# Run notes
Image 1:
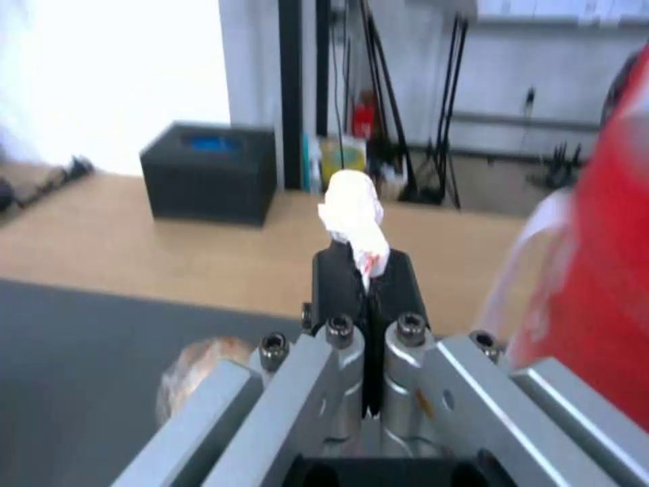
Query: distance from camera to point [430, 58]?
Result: It's roughly 258 centimeters from the lens.
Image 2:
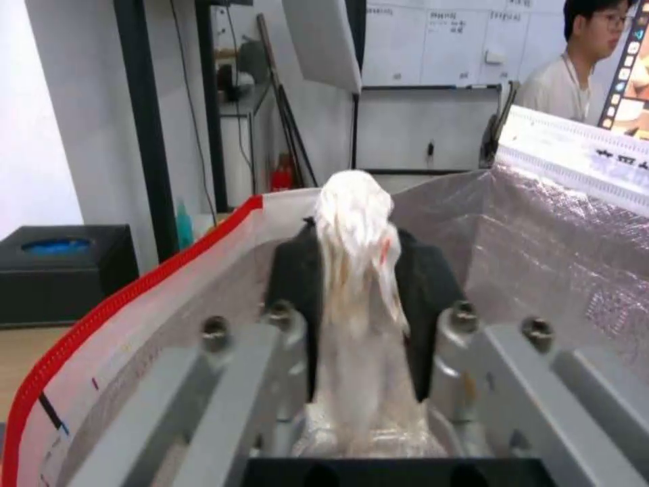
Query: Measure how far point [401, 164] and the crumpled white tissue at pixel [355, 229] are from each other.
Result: I'd say 299 centimeters.
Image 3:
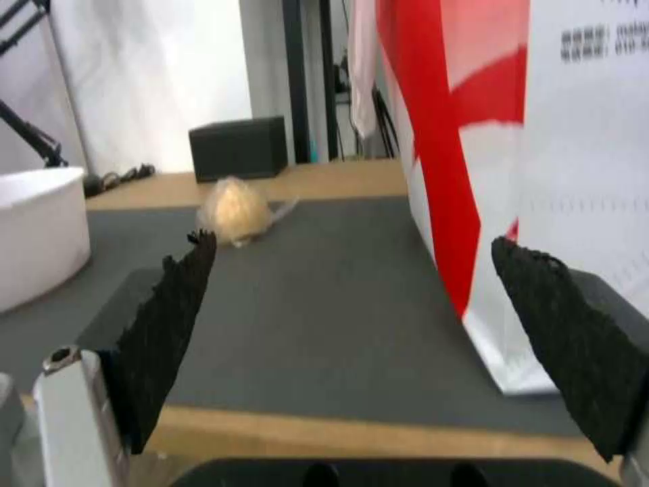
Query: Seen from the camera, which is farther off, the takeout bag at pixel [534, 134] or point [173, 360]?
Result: The takeout bag at pixel [534, 134] is deeper.
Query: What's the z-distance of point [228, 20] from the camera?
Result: I'd say 81 centimeters.
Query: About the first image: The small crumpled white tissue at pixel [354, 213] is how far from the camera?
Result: Roughly 12 centimeters.
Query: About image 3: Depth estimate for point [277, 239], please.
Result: It's about 47 centimeters away.
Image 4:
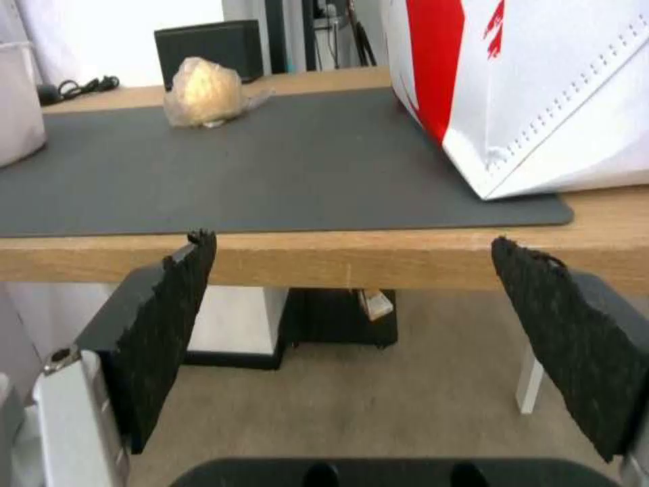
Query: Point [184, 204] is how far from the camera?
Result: 27 centimeters, roughly.
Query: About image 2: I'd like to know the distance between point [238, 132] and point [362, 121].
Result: 139 centimeters or so.
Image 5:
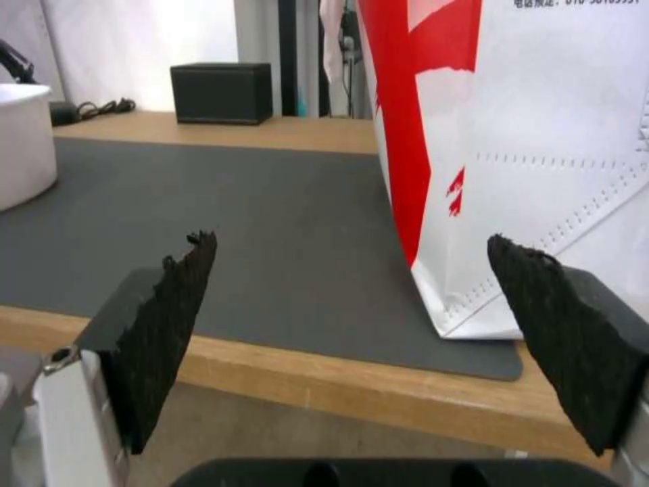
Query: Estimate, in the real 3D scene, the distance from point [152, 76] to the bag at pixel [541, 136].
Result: Straight line: 97 centimeters.
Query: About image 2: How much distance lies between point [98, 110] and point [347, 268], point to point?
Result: 78 centimeters
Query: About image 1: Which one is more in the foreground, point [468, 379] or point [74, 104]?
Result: That would be point [468, 379].
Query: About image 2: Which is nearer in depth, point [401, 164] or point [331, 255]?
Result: Point [331, 255] sits closer.
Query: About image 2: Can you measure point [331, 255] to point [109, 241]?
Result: About 64 centimeters apart.
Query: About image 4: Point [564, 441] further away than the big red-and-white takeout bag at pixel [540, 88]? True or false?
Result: True.
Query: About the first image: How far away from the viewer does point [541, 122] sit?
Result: I'd estimate 258 centimeters.
